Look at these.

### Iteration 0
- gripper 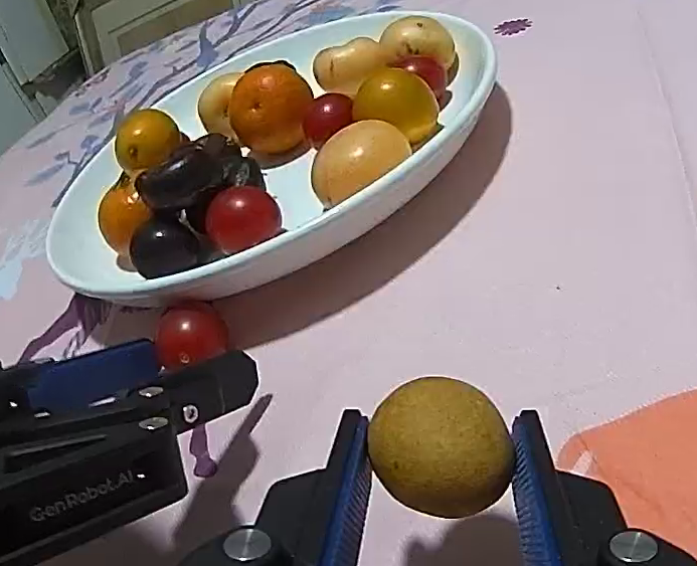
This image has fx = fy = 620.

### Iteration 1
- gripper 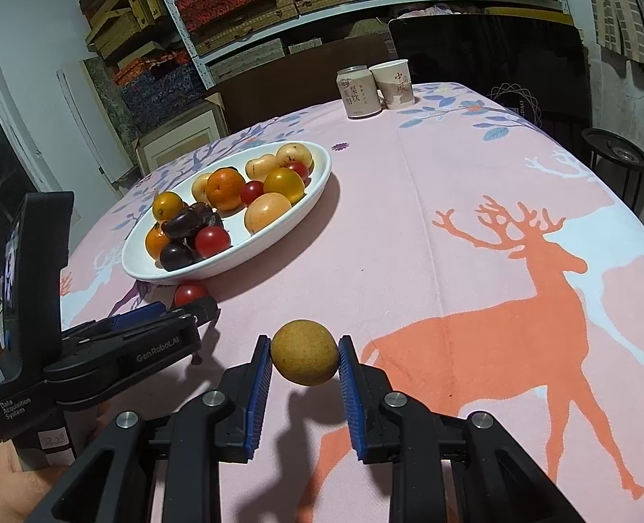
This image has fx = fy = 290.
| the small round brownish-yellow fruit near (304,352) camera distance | 108 mm |
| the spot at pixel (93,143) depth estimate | 1155 mm |
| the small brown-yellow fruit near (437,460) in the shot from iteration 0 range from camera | 109 mm |
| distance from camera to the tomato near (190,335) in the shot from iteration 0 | 224 mm |
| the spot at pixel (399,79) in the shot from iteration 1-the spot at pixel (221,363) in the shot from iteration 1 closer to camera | the spot at pixel (221,363) in the shot from iteration 1 |
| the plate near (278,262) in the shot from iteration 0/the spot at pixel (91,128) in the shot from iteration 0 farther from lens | the spot at pixel (91,128) in the shot from iteration 0 |
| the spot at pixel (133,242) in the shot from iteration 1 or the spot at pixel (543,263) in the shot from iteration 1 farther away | the spot at pixel (133,242) in the shot from iteration 1 |
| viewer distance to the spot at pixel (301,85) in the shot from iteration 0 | 312 mm |
